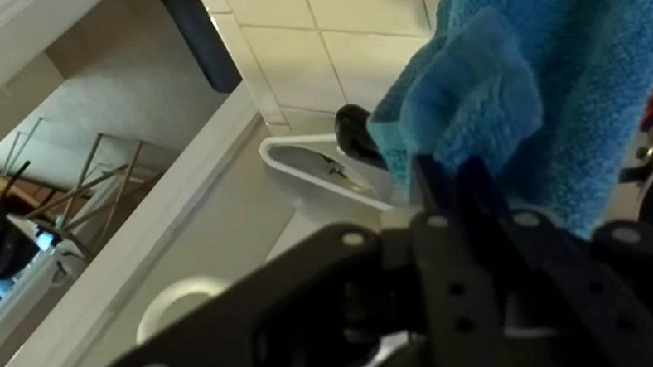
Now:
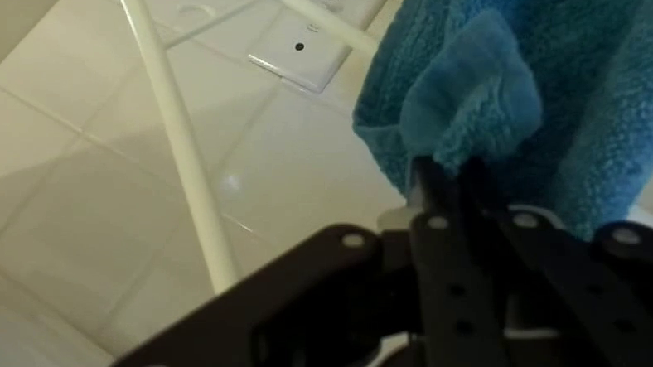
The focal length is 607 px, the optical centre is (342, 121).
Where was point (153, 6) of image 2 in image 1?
hidden
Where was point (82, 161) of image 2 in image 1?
out of view
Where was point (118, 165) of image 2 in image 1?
out of view
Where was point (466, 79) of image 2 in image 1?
moved
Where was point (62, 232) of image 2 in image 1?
out of view
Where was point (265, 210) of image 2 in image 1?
out of view
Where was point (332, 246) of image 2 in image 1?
on the gripper
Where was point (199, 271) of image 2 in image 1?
out of view
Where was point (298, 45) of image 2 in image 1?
out of view
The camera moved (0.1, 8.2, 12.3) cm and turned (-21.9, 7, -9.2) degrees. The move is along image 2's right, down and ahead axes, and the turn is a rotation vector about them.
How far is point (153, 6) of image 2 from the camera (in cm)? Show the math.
Same point in image 1: hidden, so can't triangulate
Estimated depth ≈ 52.7 cm
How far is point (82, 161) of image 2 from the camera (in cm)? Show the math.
Same point in image 1: out of view, so can't triangulate
Estimated depth ≈ 46.3 cm
